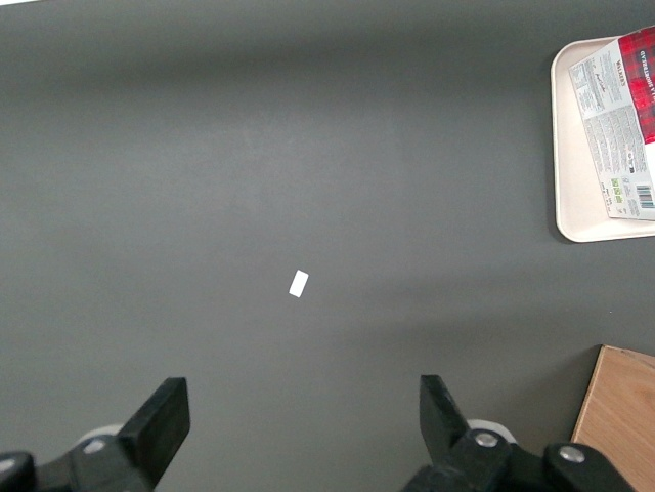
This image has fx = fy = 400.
Operator: please estimate depth for the spot at pixel 504,129
Robot: 20.7 inches
Operator: How much distance separates the camera from the spot at pixel 83,47?
Robot: 21.0 inches
Operator: how far between the spot at pixel 355,383 and the spot at pixel 469,162
Robot: 13.8 inches
Operator: What distance separates the spot at pixel 355,383 from the camera?
Robot: 22.9 inches
